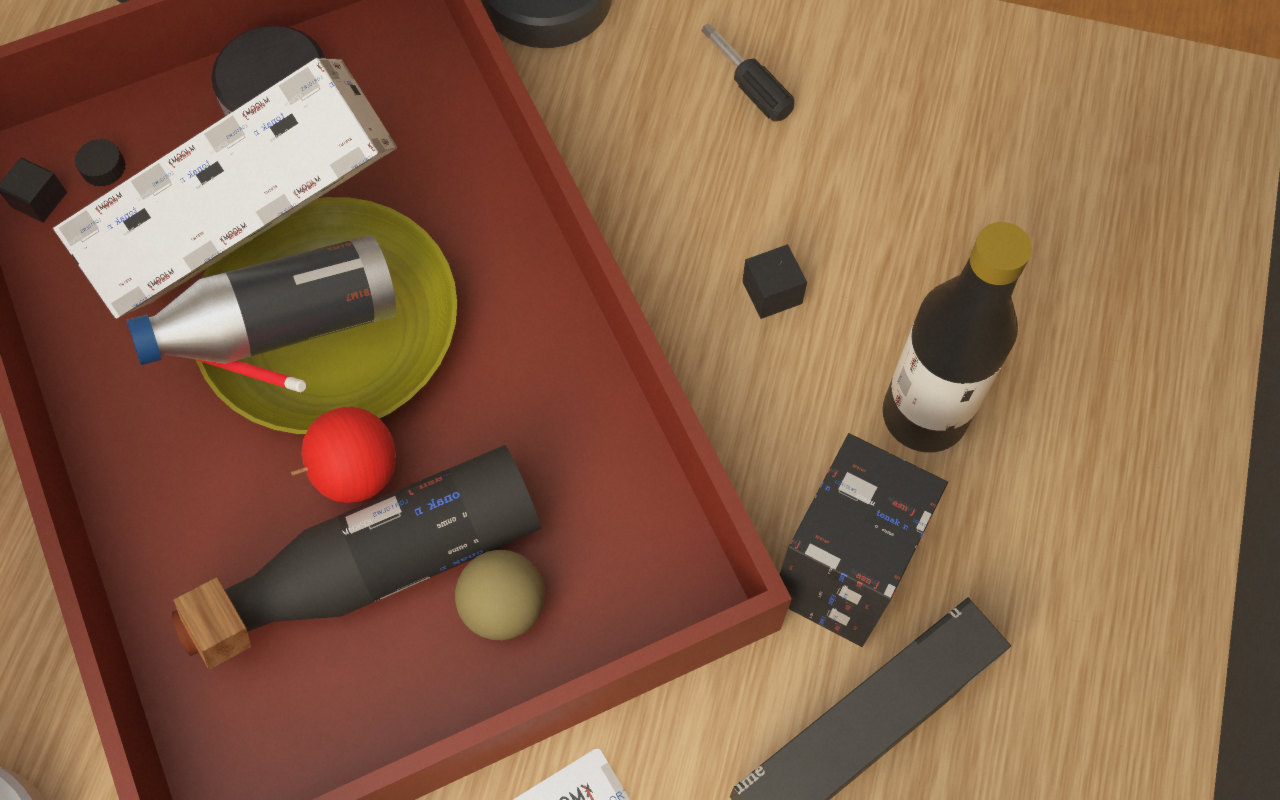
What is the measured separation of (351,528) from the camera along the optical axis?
87.9 centimetres

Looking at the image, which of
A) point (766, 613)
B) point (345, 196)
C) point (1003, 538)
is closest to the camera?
point (766, 613)

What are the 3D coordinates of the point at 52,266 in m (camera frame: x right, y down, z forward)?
(-0.425, -0.097, 1.021)

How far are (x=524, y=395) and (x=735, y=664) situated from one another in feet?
0.771

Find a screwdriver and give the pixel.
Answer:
(754,80)

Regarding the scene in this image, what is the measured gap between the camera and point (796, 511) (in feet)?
3.111

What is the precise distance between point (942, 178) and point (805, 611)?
0.355 metres

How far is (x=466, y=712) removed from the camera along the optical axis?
89.2 cm

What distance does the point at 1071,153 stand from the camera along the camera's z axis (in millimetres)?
1061

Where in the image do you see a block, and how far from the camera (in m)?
(32, 189), 1.012 m

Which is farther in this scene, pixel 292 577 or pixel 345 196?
pixel 345 196

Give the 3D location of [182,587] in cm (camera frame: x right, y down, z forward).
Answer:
(-30.0, 12.3, 92.5)

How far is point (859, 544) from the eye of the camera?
81.7cm

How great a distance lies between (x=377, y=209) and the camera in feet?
3.287

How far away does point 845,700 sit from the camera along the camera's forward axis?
85.4 centimetres

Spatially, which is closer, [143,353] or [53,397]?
[143,353]

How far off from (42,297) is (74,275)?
0.027 meters

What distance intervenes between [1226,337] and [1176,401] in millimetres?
65

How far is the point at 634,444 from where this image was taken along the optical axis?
3.164ft
